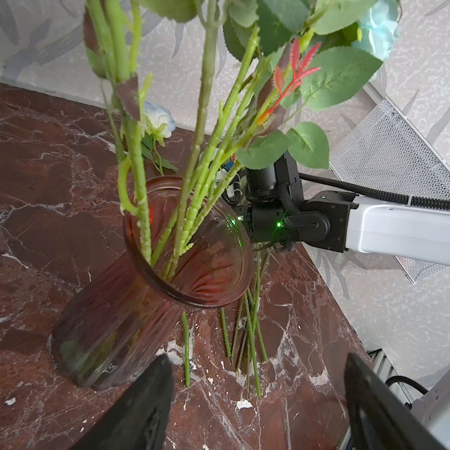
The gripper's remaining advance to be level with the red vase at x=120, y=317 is 8.3 cm.
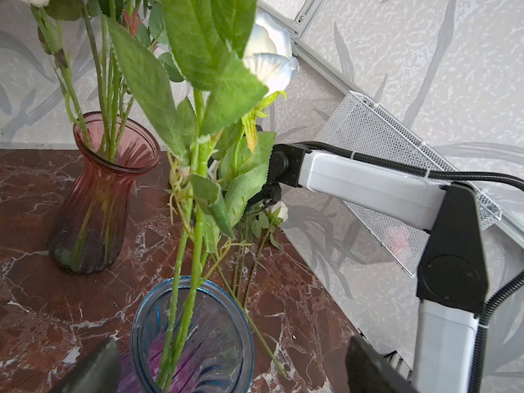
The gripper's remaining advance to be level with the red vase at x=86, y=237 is 25.2 cm.
